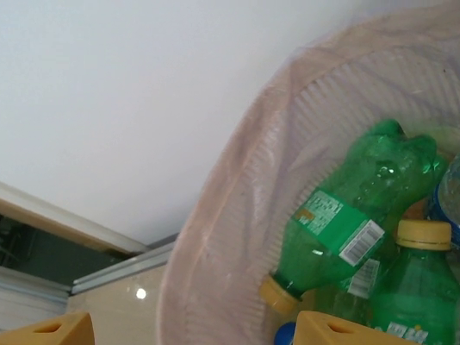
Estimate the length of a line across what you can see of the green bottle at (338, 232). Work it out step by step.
Physical size ≈ 15.8 cm
Edge pixels: (275, 309), (421, 135)
Size in the image = √((421 - 275)² + (309 - 135)²) = 227 px
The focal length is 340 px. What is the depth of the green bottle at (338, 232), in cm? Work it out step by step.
Distance from the camera = focal length × physical size / size in the image = 340 × 15.8 / 227 = 23.7 cm
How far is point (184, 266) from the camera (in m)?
0.233
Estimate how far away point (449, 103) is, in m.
0.214
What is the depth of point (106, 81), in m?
0.449
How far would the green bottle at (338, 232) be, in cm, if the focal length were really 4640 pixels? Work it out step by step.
Distance from the camera = focal length × physical size / size in the image = 4640 × 15.8 / 227 = 323.0 cm
